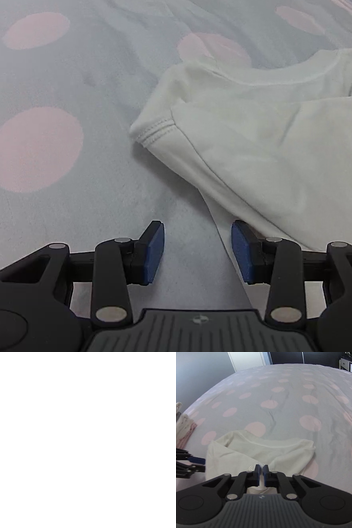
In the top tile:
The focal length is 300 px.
The point at 303,38 is at a depth of 31.8 centimetres.
In terms of distance to the camera, between the point at 67,23 and the point at 313,167 the larger belongs to the point at 67,23.
In this photo, of the point at 245,291 and the point at 273,88, the more distant one is the point at 273,88.
The image puts the point at 215,116 at a depth of 17.7 centimetres.
The range from the camera to the point at 156,18 is 29.4 centimetres.
Going straight from the point at 303,38 to the point at 245,291 covers 30.7 centimetres.
